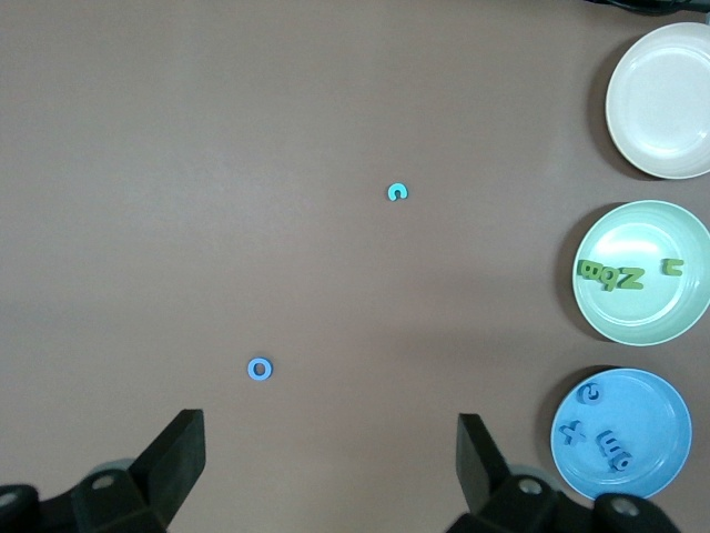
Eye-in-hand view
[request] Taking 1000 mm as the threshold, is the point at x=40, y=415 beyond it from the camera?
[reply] no
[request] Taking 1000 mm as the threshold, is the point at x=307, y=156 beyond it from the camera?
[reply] no
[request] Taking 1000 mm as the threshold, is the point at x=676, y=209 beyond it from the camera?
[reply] no
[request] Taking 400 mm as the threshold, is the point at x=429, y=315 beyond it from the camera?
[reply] yes
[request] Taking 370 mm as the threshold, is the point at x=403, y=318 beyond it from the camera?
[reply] yes
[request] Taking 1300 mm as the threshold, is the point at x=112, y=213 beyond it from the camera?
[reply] no
